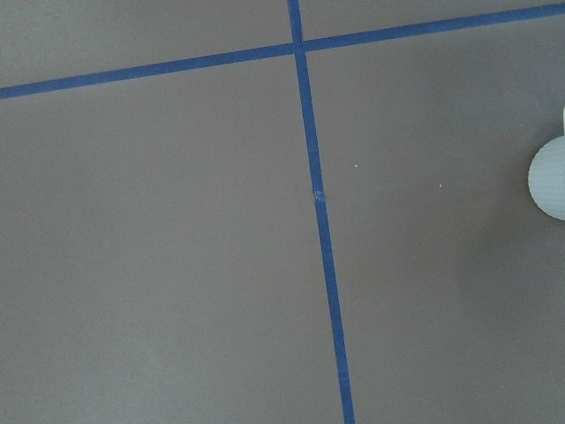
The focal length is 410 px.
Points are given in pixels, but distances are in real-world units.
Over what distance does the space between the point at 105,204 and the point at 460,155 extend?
1.084ft

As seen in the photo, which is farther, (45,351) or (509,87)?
(45,351)

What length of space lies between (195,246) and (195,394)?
14.2cm

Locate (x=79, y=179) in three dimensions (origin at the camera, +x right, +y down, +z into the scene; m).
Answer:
(-0.190, -0.032, 0.383)

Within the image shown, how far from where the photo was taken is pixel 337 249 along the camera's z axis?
381 millimetres

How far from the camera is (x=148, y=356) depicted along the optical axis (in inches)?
15.39

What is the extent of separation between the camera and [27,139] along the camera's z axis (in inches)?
15.03

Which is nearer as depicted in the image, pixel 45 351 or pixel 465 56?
pixel 465 56

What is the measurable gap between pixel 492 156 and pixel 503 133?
0.90 inches

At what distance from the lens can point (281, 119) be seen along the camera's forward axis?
376mm

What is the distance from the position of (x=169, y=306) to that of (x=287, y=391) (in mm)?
137

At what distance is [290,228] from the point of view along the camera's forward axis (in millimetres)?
381

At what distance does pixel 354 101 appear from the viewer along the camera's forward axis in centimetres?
37.3

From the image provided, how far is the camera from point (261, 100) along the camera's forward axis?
0.375 m

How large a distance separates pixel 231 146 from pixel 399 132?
15.4 centimetres

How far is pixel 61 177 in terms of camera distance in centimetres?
38.3

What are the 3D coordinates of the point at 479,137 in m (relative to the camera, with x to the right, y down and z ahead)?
(0.179, -0.070, 0.372)

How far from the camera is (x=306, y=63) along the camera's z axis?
372mm

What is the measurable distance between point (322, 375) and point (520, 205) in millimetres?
241

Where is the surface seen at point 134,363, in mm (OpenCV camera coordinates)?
(-142, 142, 392)
